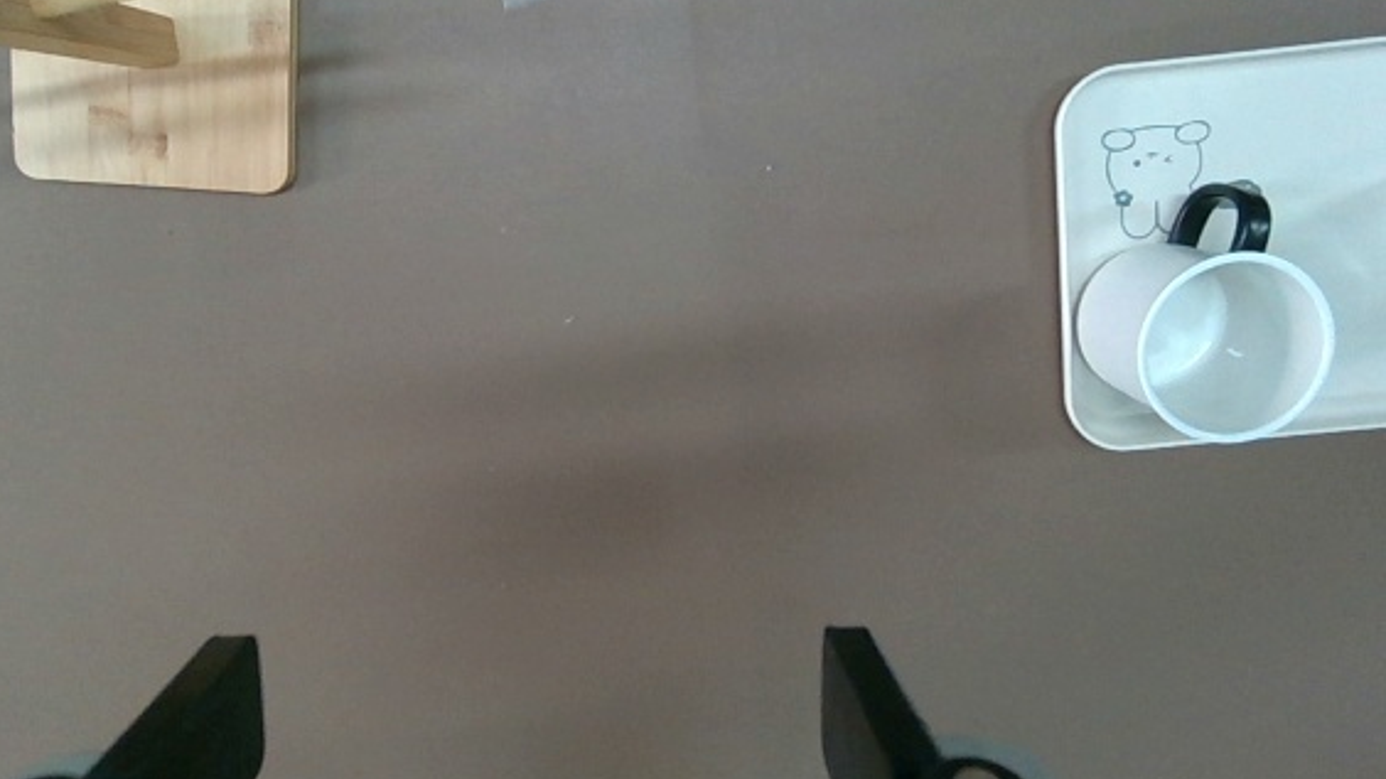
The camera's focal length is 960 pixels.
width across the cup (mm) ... 96
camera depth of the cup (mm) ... 544
